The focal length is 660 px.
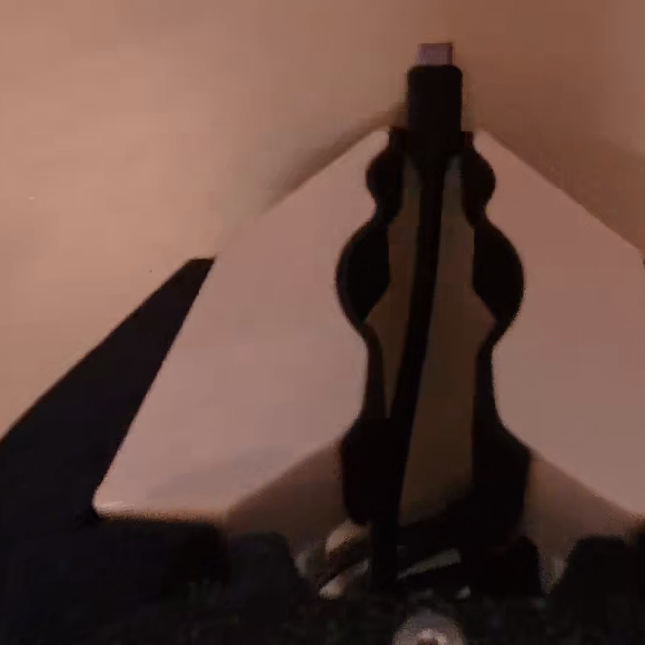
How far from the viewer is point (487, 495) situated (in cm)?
18.6

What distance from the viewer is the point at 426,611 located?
0.187ft

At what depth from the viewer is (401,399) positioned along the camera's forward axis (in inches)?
6.57

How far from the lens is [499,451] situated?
0.076 metres

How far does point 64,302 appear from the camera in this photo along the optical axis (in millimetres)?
167

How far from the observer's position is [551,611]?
0.055 meters
